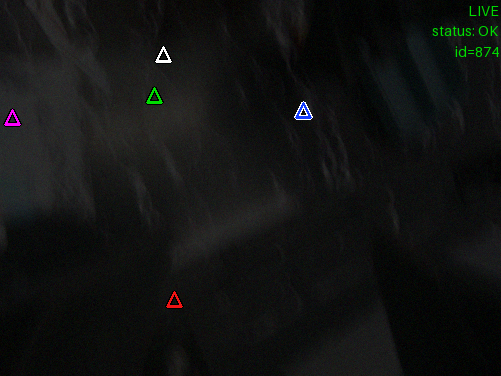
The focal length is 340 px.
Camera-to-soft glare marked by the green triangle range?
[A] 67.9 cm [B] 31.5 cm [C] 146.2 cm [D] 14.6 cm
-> B
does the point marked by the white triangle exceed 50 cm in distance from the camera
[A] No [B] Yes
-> A
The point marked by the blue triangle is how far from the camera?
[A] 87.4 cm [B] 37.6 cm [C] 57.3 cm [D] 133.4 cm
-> B
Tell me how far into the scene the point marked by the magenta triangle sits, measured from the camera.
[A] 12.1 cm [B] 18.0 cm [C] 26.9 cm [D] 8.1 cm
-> C
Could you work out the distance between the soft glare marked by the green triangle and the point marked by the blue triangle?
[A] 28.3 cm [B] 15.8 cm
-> B
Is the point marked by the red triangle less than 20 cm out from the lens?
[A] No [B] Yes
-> A
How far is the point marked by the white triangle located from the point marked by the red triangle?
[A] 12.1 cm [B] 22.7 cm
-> B
